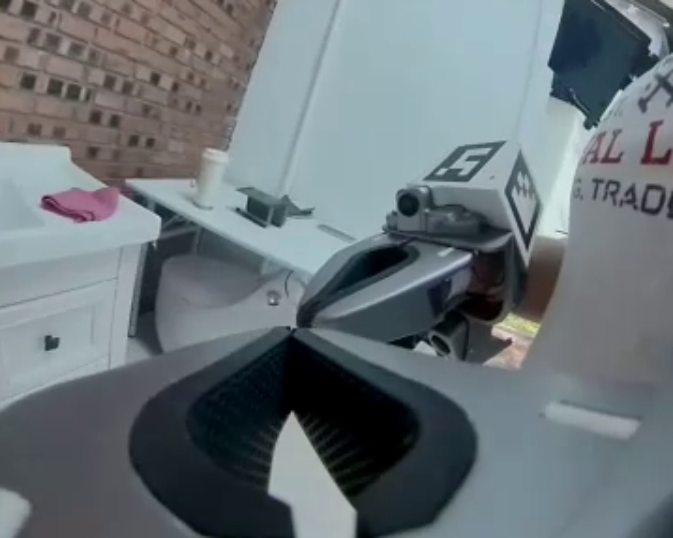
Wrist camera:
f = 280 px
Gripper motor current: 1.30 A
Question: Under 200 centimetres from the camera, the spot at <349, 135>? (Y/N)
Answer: Y

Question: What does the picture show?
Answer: A gripper's view of a room with a white sink cabinet, a brick wall, a white table, and a person in a printed shirt holding another gripper.

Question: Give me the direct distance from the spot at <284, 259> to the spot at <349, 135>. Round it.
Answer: 87 centimetres

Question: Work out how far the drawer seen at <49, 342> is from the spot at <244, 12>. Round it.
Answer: 162 centimetres

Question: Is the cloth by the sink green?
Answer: No, it's pink.

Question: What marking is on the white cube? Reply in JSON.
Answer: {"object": "white cube", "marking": "black-and-white square marker patterns"}

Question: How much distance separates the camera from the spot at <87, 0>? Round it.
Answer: 38 centimetres

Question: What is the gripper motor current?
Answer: The gripper motor current is 1.30 A.

